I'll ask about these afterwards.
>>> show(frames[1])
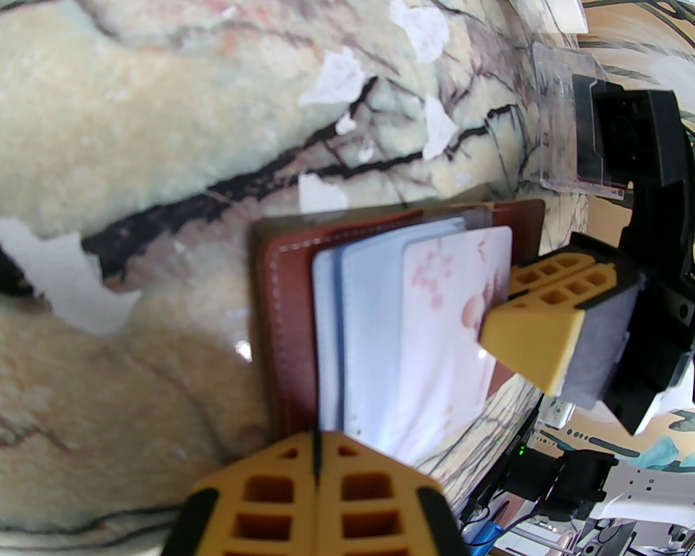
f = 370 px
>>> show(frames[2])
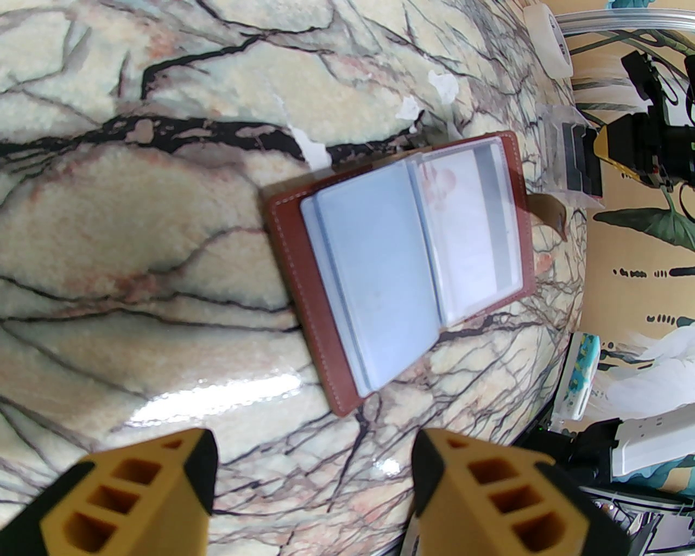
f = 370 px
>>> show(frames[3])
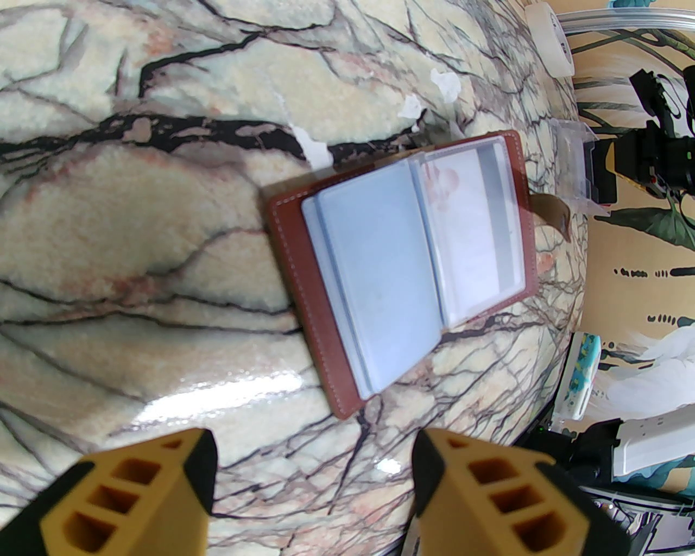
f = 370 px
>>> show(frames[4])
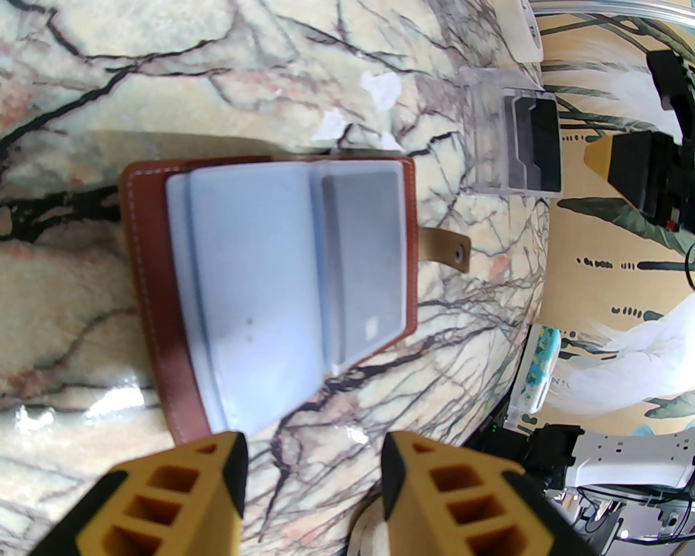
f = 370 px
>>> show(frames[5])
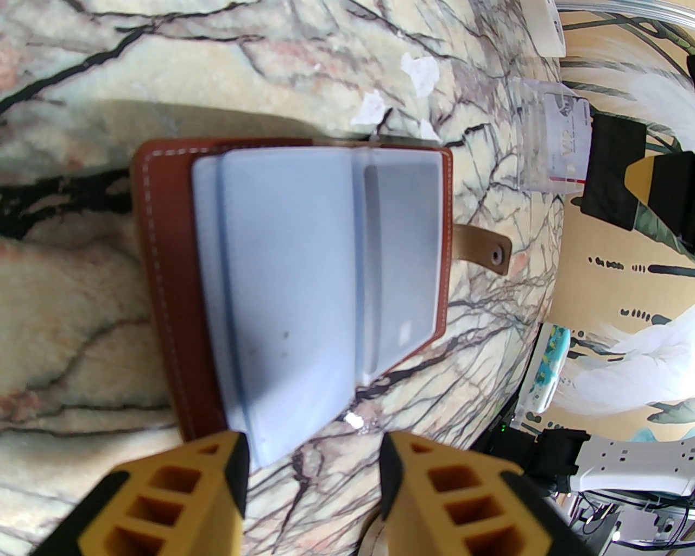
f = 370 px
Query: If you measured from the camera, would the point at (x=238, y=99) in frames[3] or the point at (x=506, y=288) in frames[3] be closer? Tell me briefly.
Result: The point at (x=238, y=99) in frames[3].
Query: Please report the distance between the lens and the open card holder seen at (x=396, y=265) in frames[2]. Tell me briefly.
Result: It's 6.4 inches away.
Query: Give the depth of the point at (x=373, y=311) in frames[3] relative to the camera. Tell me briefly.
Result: 6.0 inches, roughly.
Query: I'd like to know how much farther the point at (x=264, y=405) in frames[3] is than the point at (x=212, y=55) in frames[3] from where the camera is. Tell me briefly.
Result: About 1.0 inches further away.
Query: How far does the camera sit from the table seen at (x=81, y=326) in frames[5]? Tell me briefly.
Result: The depth is 3.1 inches.
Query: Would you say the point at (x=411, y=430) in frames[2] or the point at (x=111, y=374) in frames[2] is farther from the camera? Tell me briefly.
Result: The point at (x=411, y=430) in frames[2] is further away.
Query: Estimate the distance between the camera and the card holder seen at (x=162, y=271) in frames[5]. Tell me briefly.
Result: 3.0 inches or so.
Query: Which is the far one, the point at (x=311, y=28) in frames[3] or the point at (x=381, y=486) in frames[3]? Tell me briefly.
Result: That would be the point at (x=381, y=486) in frames[3].
